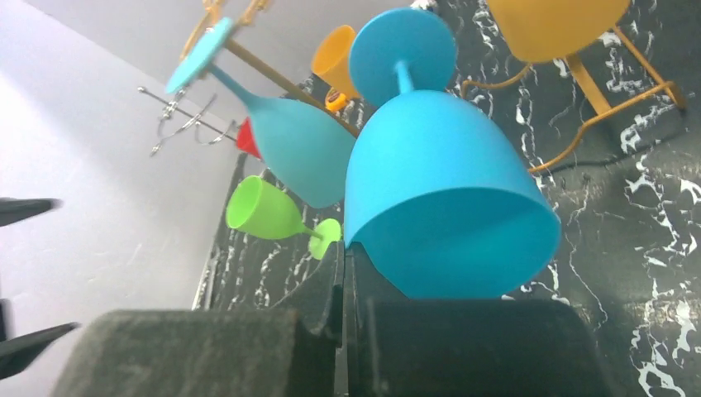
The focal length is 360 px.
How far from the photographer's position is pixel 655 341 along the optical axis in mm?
267

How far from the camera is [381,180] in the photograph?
0.429 feet

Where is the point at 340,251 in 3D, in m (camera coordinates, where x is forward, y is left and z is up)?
(0.128, 0.004, -0.018)

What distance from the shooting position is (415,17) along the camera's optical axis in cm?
22.2

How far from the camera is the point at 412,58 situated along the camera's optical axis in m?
0.240

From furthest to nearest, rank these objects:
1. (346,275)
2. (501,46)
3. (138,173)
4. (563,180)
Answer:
(138,173), (501,46), (563,180), (346,275)

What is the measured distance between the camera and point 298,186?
12.10 inches

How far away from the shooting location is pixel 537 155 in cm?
37.5

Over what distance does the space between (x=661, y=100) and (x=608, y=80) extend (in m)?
0.052

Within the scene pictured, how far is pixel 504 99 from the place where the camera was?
425 mm

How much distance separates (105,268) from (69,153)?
27.1 cm

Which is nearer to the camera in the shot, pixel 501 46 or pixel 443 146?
pixel 443 146

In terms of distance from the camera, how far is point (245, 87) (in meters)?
0.979

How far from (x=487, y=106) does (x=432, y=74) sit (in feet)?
0.726

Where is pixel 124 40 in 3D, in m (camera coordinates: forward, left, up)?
(0.856, 0.548, 0.391)

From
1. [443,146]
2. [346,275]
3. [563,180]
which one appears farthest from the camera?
[563,180]

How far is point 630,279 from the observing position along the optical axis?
288 mm

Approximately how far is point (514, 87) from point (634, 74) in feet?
0.375

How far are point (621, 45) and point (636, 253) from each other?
0.212m

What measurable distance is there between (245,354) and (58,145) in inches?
39.11

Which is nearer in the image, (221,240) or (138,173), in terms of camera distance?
(221,240)

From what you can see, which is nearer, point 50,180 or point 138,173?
point 50,180

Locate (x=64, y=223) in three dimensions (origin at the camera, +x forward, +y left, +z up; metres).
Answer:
(0.764, 0.617, -0.046)
